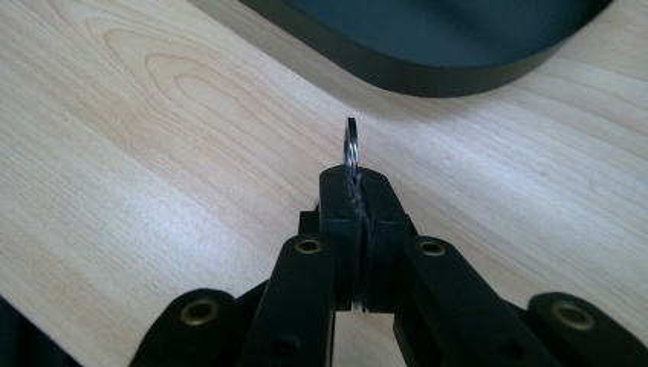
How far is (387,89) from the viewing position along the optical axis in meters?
0.157

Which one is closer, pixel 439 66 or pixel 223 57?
pixel 439 66

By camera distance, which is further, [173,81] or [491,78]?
[173,81]

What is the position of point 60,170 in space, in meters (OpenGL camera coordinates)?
(-0.136, 0.007, -0.171)

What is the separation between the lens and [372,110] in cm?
15.8

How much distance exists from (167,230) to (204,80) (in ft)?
0.254

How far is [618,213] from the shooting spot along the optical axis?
0.140m

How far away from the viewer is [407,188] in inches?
5.94

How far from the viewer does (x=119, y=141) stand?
0.170 metres

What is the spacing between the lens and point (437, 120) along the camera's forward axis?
15.4 cm

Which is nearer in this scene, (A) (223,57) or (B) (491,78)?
(B) (491,78)

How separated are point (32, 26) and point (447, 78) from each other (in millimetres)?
225

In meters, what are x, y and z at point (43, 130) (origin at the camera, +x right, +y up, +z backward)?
(-0.149, 0.028, -0.175)

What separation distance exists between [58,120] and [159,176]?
0.068 meters

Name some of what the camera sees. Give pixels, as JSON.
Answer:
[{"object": "ring", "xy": [352, 144]}]

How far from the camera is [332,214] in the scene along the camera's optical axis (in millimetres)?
83

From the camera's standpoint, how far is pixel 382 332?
0.142 m
